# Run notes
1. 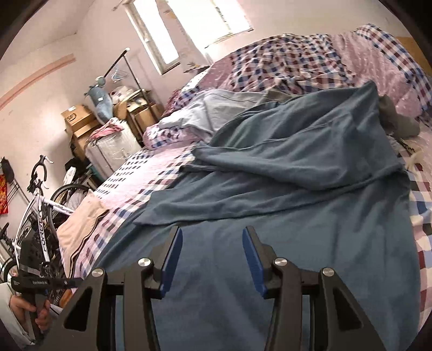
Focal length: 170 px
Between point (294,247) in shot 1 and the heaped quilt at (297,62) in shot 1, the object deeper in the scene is the heaped quilt at (297,62) in shot 1.
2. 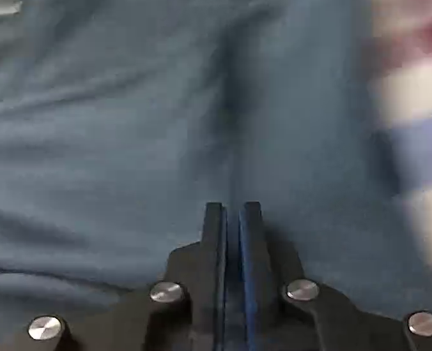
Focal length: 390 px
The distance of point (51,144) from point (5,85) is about 10.7 cm.
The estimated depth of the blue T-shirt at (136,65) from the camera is 19.2 cm.
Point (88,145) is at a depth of 18.9 cm.
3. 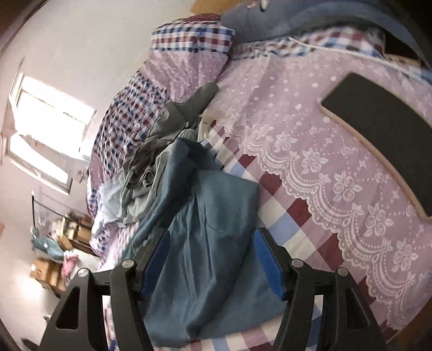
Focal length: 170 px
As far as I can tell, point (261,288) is 11.9 cm from the camera.
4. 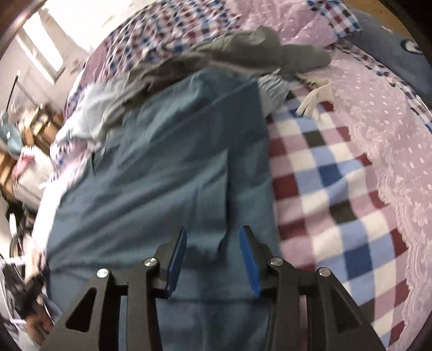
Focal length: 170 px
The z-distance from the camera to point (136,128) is 23.4 cm.
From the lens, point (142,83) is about 24.4 cm away.
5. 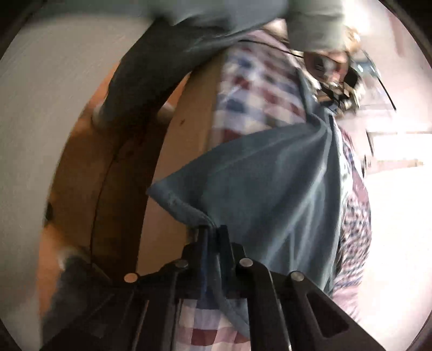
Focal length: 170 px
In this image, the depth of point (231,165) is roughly 12.5 cm.
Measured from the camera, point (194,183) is 12.1 cm away.
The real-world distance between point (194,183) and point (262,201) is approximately 5.6 cm.
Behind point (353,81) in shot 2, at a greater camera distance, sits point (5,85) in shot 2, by 14.1 cm.
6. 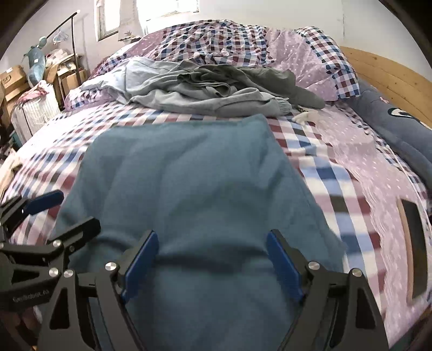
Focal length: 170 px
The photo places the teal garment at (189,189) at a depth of 13.9 cm.
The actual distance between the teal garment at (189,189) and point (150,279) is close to 7.9 cm.
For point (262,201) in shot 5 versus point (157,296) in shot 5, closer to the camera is point (157,296) in shot 5.
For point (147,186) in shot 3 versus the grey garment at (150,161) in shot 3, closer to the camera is point (147,186) in shot 3.
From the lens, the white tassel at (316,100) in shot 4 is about 16.7 cm away.
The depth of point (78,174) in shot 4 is 38.2 cm.
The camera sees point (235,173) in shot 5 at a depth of 12.6 cm.
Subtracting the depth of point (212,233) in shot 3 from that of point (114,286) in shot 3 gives -11.2 cm.
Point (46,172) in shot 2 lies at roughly 19.6 cm from the camera.
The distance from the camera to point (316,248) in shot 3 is 10.8 cm.
